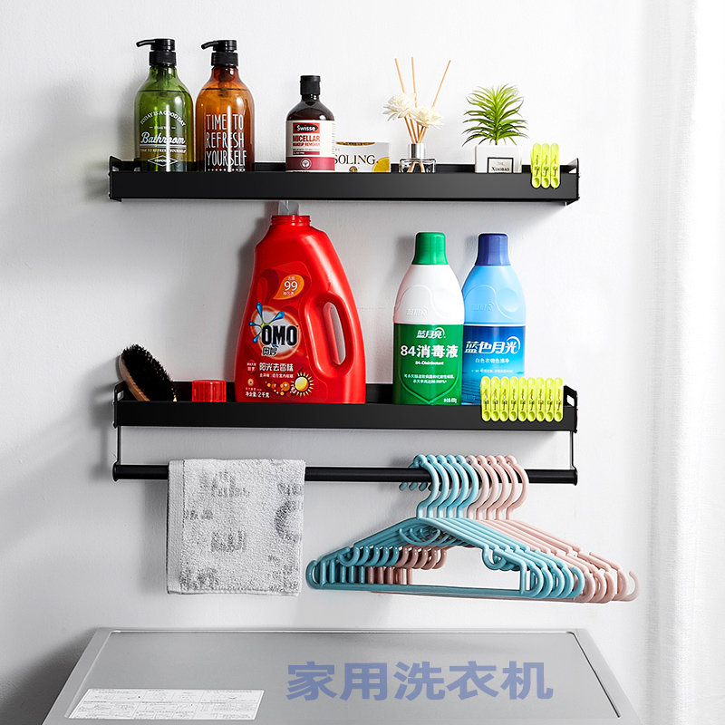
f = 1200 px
From end to end, how long is the brown pump bottle located at column 225, row 115?
(a) 30 cm
(b) 10 cm
(c) 6 cm
(d) 17 cm
d
length the red plastic container please
(a) 25 cm
(b) 15 cm
a
How about the brown pump bottle located at column 225, row 115, does it exceed 3.6 cm across?
(a) No
(b) Yes
b
wondering how long the dark bottle with white label located at column 163, row 113 is
(a) 10 cm
(b) 17 cm
b
Give me a length estimate for the white bottle with green cap located at column 429, row 328.
(a) 43 cm
(b) 12 cm
(c) 23 cm
(d) 82 cm
c
Depth reading at the white bottle with green cap located at column 429, row 328?
(a) 158 cm
(b) 87 cm
a
What's the actual width across the blue bottle with blue cap located at column 492, row 319?
(a) 16 cm
(b) 4 cm
(c) 2 cm
(d) 8 cm
d
